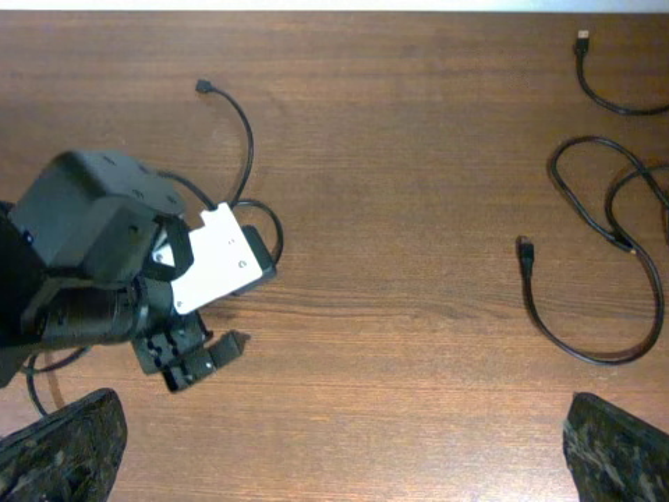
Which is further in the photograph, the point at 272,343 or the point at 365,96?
the point at 365,96

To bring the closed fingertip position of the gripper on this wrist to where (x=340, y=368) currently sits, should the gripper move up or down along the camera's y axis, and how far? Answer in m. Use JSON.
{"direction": "down", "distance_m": 0.088}

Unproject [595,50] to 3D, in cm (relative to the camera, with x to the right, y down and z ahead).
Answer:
(35.2, -26.9, 59.3)

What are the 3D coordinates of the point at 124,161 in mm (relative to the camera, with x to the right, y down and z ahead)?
(-115, -49, 251)

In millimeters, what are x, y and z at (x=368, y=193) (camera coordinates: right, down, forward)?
(41, -68, 534)

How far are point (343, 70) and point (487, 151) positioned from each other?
21.3 cm

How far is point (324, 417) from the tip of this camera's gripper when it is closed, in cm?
38.6

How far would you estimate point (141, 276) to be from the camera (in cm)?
29.4

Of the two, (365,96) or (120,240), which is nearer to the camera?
(120,240)

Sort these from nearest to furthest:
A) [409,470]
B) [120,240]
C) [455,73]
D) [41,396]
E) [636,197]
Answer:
1. [120,240]
2. [409,470]
3. [41,396]
4. [636,197]
5. [455,73]

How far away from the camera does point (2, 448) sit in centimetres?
6.8

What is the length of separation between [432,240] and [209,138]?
0.299 meters

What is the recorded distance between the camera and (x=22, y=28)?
624mm

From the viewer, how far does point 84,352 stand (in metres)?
0.478

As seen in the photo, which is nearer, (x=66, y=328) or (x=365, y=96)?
(x=66, y=328)

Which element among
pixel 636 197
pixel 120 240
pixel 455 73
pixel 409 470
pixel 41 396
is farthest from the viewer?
pixel 455 73

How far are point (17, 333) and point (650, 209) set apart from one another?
61.0 centimetres

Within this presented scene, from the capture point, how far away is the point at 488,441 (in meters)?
0.446

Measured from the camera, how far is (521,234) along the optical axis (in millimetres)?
512

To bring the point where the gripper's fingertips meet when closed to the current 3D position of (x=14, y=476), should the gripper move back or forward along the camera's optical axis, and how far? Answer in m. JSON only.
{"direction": "back", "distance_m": 0.028}

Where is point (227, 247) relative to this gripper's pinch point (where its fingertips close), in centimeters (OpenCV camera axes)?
(-8.1, -3.7, 24.1)

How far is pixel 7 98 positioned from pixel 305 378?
20.66 inches

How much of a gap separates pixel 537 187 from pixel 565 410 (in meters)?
0.251

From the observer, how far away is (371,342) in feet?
1.571

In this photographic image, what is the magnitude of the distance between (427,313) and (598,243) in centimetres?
21.7

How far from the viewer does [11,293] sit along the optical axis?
220 mm

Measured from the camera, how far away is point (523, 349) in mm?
473
